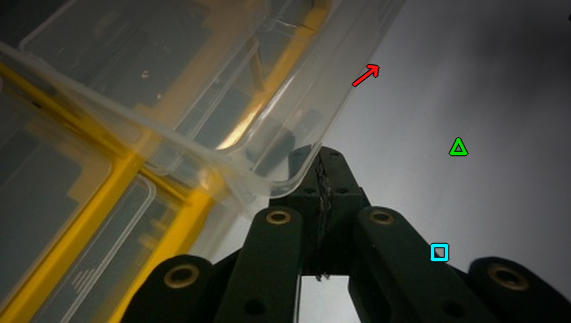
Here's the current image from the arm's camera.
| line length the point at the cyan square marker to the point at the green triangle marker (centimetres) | 10 |
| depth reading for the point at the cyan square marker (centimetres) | 24 |
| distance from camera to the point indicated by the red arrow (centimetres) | 31 |
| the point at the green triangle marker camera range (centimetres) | 27 |
